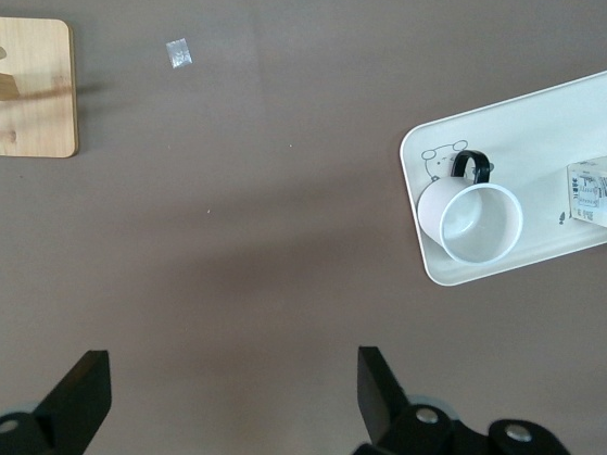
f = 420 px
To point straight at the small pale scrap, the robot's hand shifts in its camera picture up.
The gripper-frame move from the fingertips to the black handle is 25 cm right, 7 cm up and 30 cm forward.
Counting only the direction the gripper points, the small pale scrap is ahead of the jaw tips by 35 cm.
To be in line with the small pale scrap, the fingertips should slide 9 cm left.
